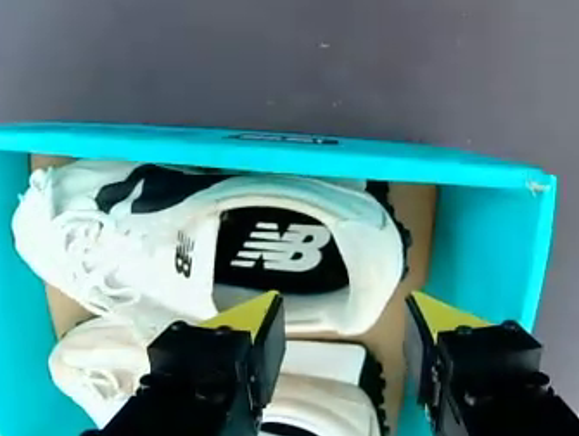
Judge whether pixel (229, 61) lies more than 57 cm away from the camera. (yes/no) No.
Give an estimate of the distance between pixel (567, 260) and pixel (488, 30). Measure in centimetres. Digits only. 21.1
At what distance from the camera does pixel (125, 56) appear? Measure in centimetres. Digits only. 25.4
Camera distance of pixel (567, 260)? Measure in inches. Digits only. 10.0
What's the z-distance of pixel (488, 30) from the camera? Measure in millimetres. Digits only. 217
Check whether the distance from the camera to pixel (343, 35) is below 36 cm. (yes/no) Yes.
